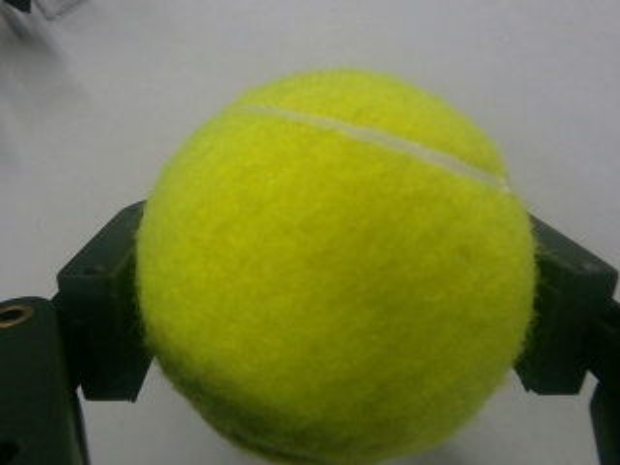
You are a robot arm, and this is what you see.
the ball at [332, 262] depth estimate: 56 mm.
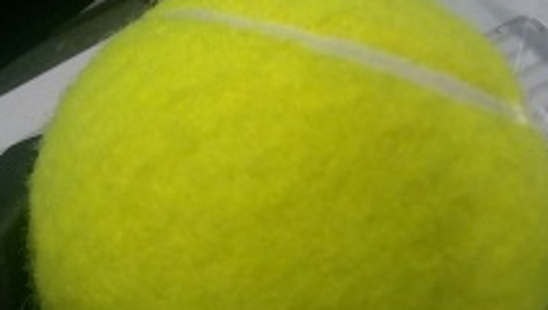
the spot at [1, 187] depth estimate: 80 mm.
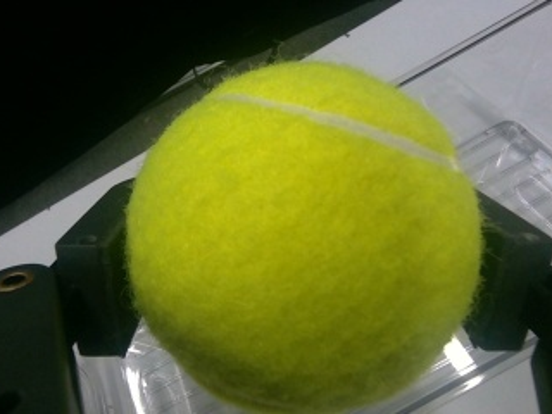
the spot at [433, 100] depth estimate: 235 mm.
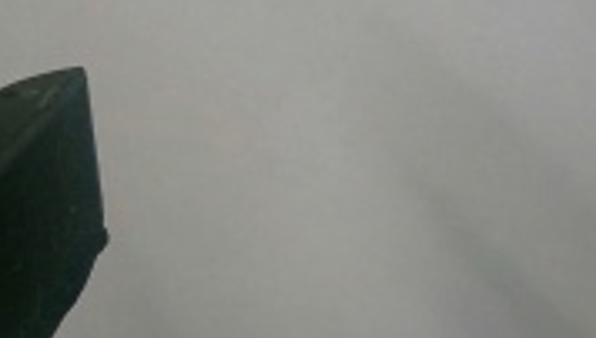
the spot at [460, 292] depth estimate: 167 mm.
